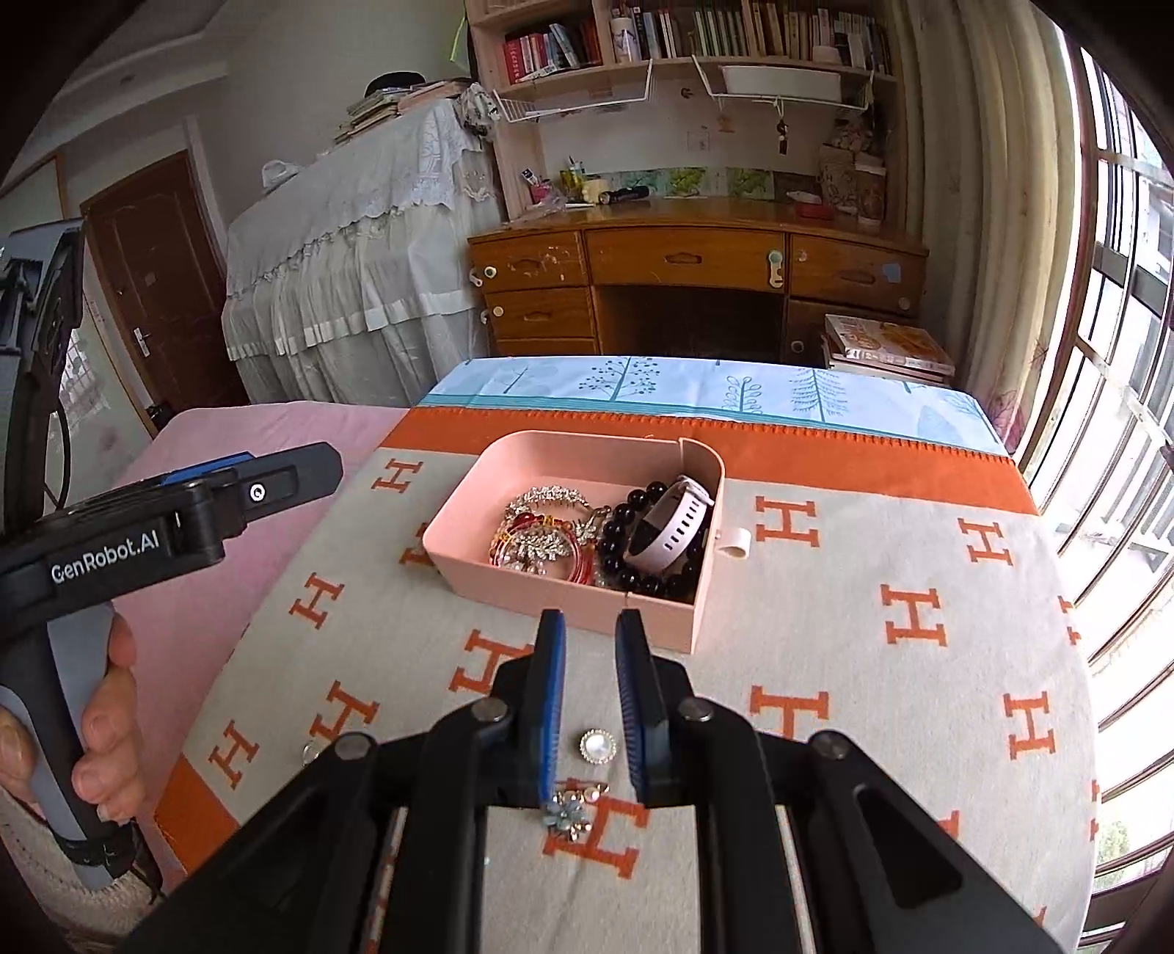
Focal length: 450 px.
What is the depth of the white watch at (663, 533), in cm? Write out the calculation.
Real span ~ 6.1 cm
Edges: (640, 574), (694, 481)
Apparent span = sqrt((694 - 640)**2 + (574 - 481)**2) = 108 px
Distance = focal length * real span / apparent span = 450 * 6.1 / 108 = 25.4 cm
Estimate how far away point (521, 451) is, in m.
0.35
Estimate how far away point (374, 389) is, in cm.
144.3
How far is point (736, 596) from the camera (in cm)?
26.5
